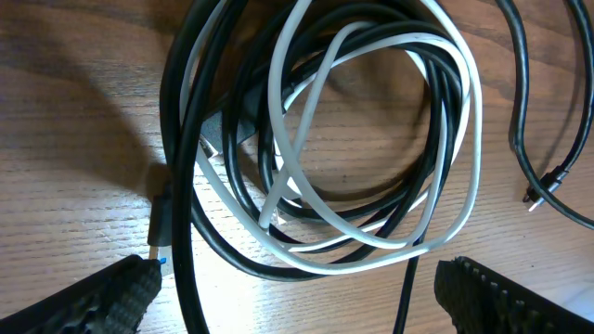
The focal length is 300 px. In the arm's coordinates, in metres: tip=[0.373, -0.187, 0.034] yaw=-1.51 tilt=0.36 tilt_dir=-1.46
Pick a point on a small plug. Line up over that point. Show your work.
Small plug: pixel (551, 180)
Going straight down, the gripper lands at: (263, 206)
Error right in the image ≈ 0.178 m
Error up in the image ≈ -0.013 m, ignoring height (the point only appears above the landing spot because of the viewpoint)
Image right, in the arm's axes = (cos(yaw), sin(yaw)) = (cos(-1.51), sin(-1.51)) = (0.061, -0.998)
Image up, in the arm's axes = (-sin(yaw), cos(yaw)) = (0.998, 0.061)
Move = error right × image right + error up × image up = 0.178 × (0.061, -0.998) + (-0.013) × (0.998, 0.061) = (-0.002, -0.178) m
Goal = tip + move = (0.373, -0.187) + (-0.002, -0.178) = (0.371, -0.365) m
Distance to move = √((-0.002)² + (-0.178)²) = 0.178 m
Lined up to begin with (within 0.02 m)? 0.178 ≥ 0.02, so no
